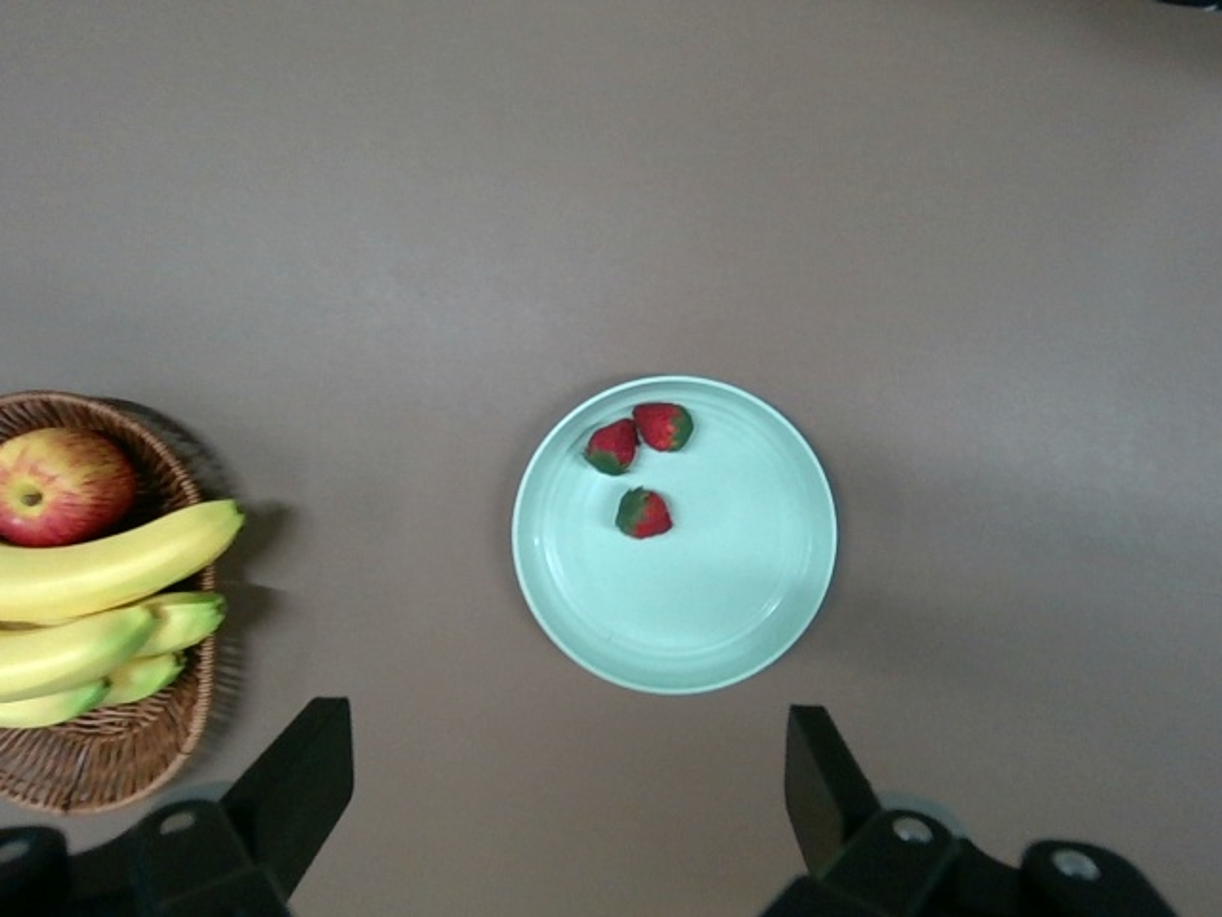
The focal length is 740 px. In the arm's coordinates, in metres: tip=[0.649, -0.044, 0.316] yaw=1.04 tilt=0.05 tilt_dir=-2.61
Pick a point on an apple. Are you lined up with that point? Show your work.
Apple: pixel (62, 486)
Spot straight below the gripper: (622, 535)
Gap right in the picture ≈ -0.323 m
Gap up in the picture ≈ 0.040 m
Picture right, in the arm's axes = (cos(yaw), sin(yaw)) = (cos(1.04), sin(1.04)) = (0.506, 0.862)
Picture up, in the arm's axes = (-sin(yaw), cos(yaw)) = (-0.862, 0.506)
Move = gap right · picture right + gap up · picture up = -0.323 · (0.506, 0.862) + 0.040 · (-0.862, 0.506) = (-0.198, -0.258) m
Goal = tip + move = (0.649, -0.044) + (-0.198, -0.258) = (0.451, -0.302) m
Distance to move = √((-0.198)² + (-0.258)²) = 0.325 m
Lined up (within 0.02 m)? 0.325 ≥ 0.02, so no
